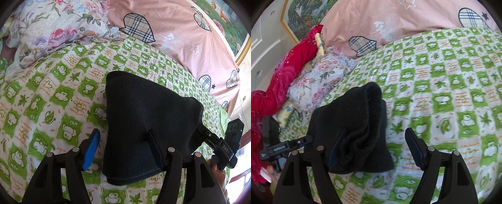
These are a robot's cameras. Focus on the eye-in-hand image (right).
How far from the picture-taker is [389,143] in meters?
0.148

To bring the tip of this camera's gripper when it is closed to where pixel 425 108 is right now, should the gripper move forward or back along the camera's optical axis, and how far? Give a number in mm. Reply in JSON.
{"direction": "forward", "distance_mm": 20}

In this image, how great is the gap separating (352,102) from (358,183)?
0.445 ft

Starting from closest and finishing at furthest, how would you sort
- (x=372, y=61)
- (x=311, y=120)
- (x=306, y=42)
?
(x=311, y=120)
(x=372, y=61)
(x=306, y=42)

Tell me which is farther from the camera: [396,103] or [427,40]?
[427,40]

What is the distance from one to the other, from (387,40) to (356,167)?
0.430 meters

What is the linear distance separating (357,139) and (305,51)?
0.624 meters

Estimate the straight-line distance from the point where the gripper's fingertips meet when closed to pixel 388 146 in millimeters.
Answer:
43

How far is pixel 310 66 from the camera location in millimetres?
475

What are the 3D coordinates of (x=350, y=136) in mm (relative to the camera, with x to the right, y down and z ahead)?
(-28, 37, 98)

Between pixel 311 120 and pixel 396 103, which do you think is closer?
pixel 396 103

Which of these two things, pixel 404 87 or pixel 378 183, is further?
pixel 404 87

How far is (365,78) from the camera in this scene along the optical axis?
12.71 inches

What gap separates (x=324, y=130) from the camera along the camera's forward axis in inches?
6.06

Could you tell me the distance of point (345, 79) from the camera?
419 millimetres

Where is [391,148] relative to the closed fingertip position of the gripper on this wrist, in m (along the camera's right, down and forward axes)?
(0.025, 0.036, 0.011)

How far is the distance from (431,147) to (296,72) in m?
0.627

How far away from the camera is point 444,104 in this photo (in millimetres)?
133

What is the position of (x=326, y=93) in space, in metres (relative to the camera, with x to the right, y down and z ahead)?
(-0.253, -0.050, 0.448)

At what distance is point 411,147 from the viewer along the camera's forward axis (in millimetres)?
86

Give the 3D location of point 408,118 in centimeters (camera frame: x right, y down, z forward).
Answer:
(5.7, 2.7, 15.8)

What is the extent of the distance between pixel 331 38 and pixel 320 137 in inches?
21.05

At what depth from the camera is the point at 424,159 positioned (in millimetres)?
61

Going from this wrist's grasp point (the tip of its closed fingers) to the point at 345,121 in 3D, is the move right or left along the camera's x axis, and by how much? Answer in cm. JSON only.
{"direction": "left", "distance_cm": 4.0}

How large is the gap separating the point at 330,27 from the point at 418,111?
22.89 inches

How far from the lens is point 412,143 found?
3.36 inches

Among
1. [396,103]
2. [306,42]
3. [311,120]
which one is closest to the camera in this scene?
[396,103]
